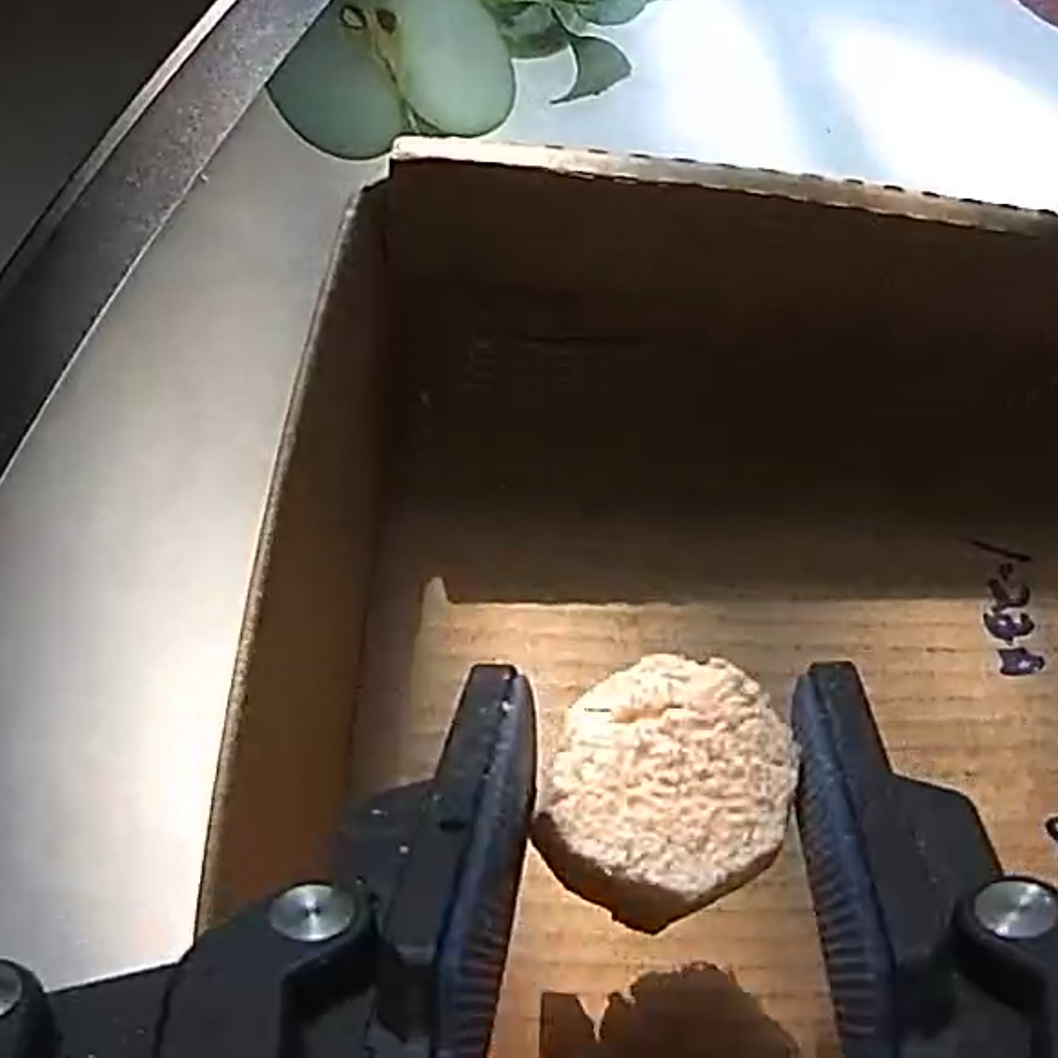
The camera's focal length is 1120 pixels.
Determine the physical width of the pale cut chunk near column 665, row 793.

2.9 cm

